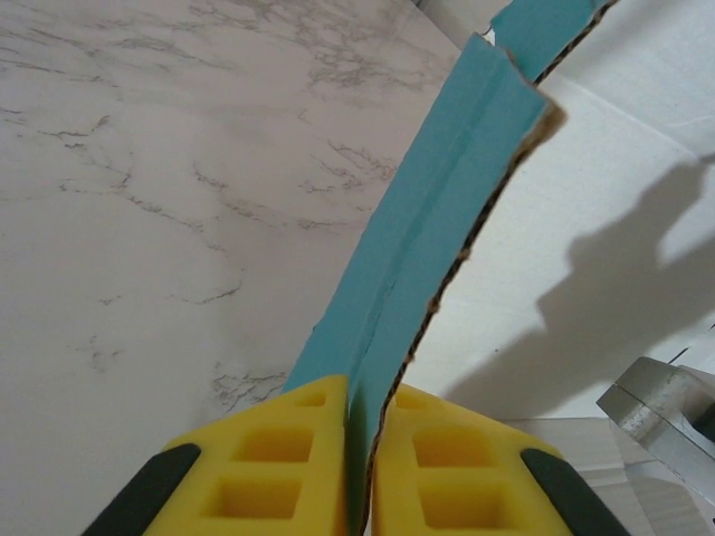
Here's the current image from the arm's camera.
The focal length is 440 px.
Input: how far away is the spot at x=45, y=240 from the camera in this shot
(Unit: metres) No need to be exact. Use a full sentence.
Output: The distance from the camera to the spot at x=45, y=240 is 0.15 m.
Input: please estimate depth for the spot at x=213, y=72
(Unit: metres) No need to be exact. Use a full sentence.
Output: The z-distance from the camera to the spot at x=213, y=72 is 0.26 m.
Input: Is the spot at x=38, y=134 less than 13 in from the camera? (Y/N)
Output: Y
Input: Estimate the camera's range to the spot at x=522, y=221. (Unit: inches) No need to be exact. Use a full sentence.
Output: The spot at x=522, y=221 is at a depth of 5 in.
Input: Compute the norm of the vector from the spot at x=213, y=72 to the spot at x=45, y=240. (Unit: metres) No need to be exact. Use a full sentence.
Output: As the crow flies, the spot at x=213, y=72 to the spot at x=45, y=240 is 0.16 m.
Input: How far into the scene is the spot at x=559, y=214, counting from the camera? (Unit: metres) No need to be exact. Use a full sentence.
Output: The distance between the lens and the spot at x=559, y=214 is 0.14 m.
